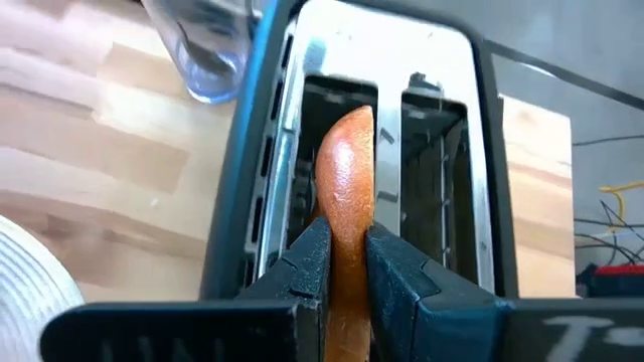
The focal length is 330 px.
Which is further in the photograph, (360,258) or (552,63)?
(552,63)

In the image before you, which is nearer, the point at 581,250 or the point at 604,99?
the point at 581,250

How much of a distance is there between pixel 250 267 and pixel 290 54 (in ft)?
0.31

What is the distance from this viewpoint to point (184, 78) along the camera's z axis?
0.974 feet

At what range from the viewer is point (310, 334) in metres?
0.05

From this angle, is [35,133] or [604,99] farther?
[604,99]

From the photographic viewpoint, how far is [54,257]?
0.26 meters

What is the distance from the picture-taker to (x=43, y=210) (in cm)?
27.2

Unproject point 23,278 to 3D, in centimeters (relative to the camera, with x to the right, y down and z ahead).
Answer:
(-23.2, 7.4, 25.4)

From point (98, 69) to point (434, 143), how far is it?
1.060 feet

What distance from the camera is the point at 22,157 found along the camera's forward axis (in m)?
0.28

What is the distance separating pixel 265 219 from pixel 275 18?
9.5 cm

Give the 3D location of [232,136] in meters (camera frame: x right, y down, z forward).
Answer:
(-0.037, -0.019, 0.137)

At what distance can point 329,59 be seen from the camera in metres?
0.15

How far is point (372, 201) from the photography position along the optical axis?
0.10 m

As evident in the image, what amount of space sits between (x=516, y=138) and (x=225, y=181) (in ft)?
1.24

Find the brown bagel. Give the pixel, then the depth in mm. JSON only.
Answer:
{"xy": [346, 181], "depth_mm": 102}

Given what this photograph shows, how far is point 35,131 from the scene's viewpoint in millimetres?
290
